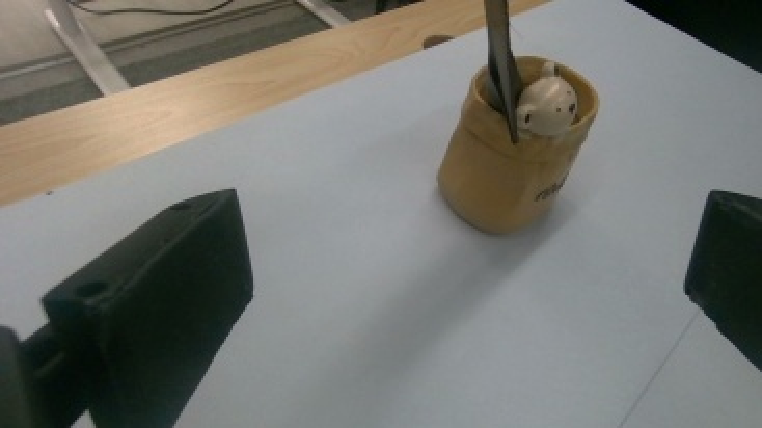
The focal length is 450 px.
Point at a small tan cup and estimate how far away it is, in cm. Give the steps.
Location: (499, 177)
Edges: (461, 117), (567, 170)
Size in the image = √((567 - 461)² + (170 - 117)²) = 119 px
Actual size ≈ 6.7 cm
Distance = focal length × actual size / size in the image = 450 × 6.7 / 119 = 25.3 cm
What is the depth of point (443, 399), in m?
0.215
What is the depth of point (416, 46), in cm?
43.7
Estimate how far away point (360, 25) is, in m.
0.446
